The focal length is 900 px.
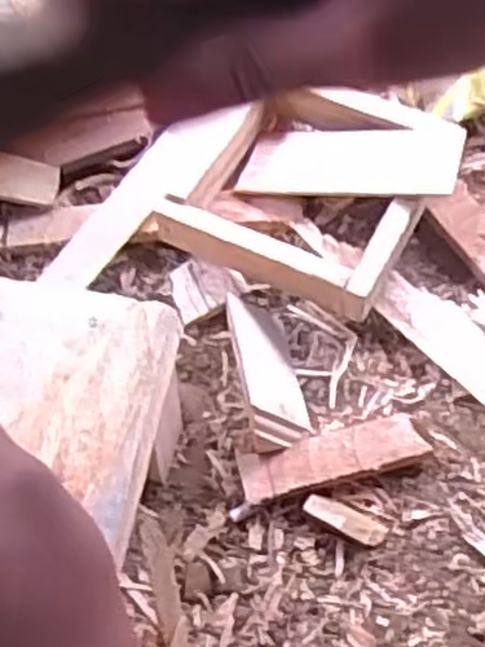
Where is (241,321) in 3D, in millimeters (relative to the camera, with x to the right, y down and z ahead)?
(-1, -1, 571)

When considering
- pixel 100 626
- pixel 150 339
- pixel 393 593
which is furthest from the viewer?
pixel 393 593

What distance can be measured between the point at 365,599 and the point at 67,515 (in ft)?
0.881

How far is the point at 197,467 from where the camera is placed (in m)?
0.551

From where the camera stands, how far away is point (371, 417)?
0.553 metres

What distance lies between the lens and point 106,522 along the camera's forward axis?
1.348 ft

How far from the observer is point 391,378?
0.573 meters

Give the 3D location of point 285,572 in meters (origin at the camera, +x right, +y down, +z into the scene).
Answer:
(0.024, 0.143, 0.511)

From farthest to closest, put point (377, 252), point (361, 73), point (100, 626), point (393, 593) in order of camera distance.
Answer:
point (377, 252) > point (393, 593) > point (100, 626) > point (361, 73)

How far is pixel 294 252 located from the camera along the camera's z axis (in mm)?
564

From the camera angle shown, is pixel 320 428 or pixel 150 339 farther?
pixel 320 428

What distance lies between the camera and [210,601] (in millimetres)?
505

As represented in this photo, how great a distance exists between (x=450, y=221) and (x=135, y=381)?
0.893 feet

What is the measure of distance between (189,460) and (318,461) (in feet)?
0.268

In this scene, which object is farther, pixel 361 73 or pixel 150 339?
pixel 150 339

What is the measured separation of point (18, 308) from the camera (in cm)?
47.1

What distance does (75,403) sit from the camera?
0.440 meters

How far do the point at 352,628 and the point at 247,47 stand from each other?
0.359 m

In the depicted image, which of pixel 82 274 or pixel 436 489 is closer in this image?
pixel 436 489

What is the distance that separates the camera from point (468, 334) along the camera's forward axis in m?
0.572

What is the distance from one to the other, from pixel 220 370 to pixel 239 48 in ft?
1.176

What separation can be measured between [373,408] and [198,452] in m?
0.112

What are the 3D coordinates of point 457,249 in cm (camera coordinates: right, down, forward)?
(14.4, -5.0, 60.7)
